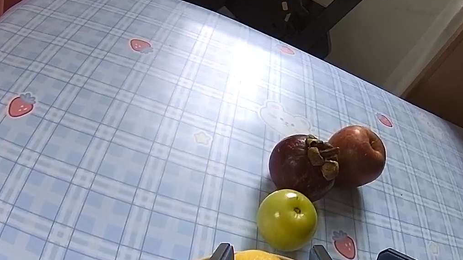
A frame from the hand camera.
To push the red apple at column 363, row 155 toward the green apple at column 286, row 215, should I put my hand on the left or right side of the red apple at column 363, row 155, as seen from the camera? right
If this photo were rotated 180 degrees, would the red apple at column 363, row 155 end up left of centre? yes
